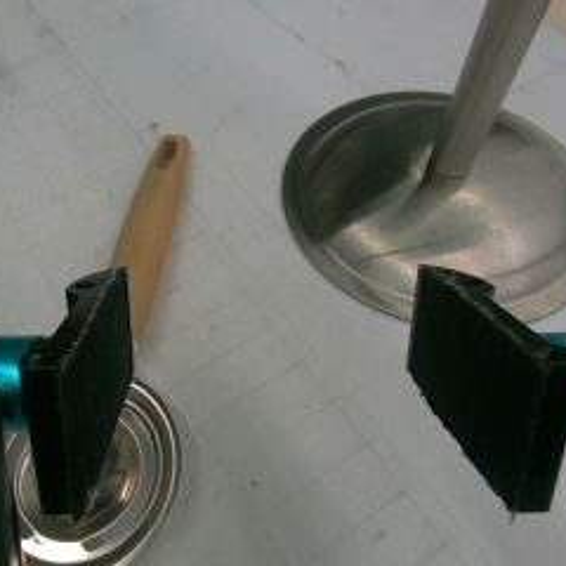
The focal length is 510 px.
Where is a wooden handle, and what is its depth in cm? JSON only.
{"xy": [140, 246], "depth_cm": 21.7}
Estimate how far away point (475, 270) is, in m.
0.214
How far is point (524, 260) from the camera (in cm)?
21.5
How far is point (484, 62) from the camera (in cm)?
18.3
